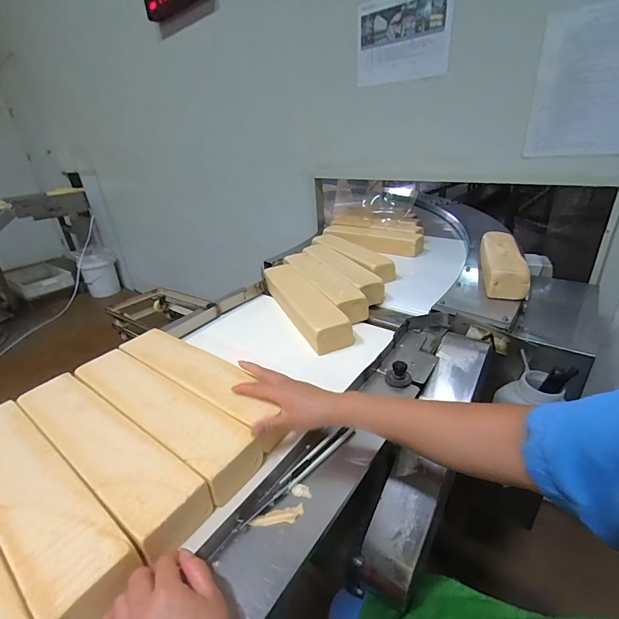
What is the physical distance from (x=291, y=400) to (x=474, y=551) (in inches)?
44.14

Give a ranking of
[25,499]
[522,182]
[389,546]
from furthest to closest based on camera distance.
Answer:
[522,182] → [389,546] → [25,499]

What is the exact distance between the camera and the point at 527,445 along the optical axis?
340 millimetres

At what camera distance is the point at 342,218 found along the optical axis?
4.515ft

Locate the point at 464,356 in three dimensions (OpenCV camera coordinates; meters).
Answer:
(0.269, 0.081, 0.593)

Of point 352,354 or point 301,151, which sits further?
point 301,151

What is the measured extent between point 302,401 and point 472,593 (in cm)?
38.2

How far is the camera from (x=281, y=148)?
133.8 centimetres

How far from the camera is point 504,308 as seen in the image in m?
0.698

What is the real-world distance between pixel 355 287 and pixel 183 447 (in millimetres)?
486

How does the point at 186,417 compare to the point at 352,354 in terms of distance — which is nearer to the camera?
the point at 186,417

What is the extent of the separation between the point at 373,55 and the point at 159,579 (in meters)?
1.272

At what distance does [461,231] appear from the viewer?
1.279 meters

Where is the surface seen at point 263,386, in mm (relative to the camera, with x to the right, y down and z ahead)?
(-63, 104, 466)

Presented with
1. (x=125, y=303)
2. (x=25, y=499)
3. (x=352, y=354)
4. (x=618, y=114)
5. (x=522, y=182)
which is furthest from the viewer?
(x=125, y=303)

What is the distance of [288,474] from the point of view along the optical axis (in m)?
0.412

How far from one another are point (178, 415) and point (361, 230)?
0.929 meters

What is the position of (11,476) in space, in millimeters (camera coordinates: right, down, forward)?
(-340, 191, 391)

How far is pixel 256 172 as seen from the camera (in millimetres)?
1454

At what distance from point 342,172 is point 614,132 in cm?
80.7

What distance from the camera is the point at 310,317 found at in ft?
2.199

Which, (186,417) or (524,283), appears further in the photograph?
(524,283)

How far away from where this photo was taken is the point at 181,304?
2.666 meters
